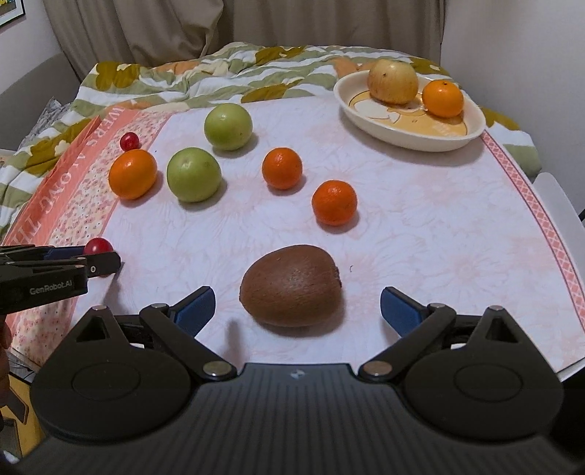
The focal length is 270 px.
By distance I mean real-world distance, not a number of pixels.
Distance (the spot at pixel column 201, row 274, the spot at pixel column 215, row 38): 1.383 m
the spot at pixel column 450, row 39 distance from lens: 0.925 m
Euclidean the spot at pixel column 357, row 29–the spot at pixel column 450, row 39: 0.492 m
